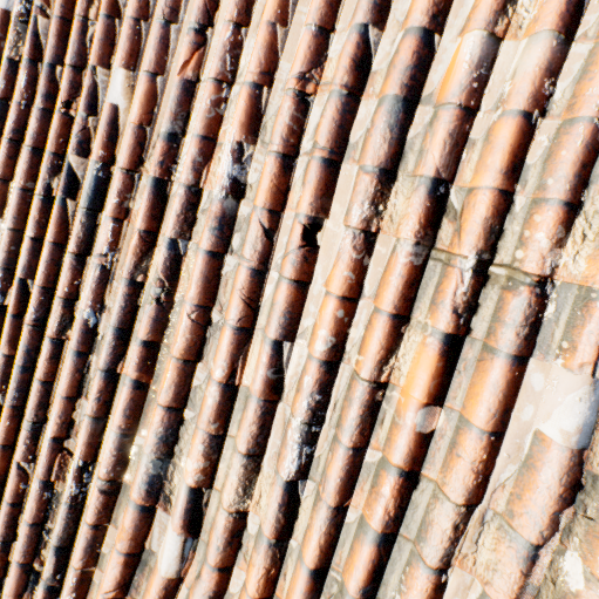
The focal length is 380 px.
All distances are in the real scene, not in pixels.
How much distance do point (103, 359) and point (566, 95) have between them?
1924 mm

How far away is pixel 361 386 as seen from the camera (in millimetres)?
1161

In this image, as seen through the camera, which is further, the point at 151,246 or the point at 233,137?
the point at 151,246

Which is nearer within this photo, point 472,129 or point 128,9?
point 472,129

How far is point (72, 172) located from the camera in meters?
1.85

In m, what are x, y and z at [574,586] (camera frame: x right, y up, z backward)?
(0.71, -0.74, -0.94)

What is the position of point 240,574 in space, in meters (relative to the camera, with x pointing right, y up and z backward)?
(-0.22, -1.02, -1.37)

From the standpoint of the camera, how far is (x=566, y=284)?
3.27ft

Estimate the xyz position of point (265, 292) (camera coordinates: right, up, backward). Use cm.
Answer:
(-13, 2, -141)

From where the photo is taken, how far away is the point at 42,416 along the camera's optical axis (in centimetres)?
188

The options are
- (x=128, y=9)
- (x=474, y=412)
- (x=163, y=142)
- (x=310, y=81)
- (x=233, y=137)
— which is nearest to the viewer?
(x=474, y=412)

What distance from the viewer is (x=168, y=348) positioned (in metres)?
1.58

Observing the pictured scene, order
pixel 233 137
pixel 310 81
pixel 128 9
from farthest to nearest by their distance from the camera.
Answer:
1. pixel 128 9
2. pixel 233 137
3. pixel 310 81

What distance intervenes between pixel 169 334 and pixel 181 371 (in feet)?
0.59

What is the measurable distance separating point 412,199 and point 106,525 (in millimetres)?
1854

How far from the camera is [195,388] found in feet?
4.96

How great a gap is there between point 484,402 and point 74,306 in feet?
5.94

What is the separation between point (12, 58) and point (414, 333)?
261 centimetres

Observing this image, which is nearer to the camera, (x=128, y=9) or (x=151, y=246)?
(x=151, y=246)

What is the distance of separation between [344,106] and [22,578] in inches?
103

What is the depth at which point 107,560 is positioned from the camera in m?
1.66

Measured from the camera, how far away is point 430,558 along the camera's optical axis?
1.04 meters

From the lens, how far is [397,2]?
125cm
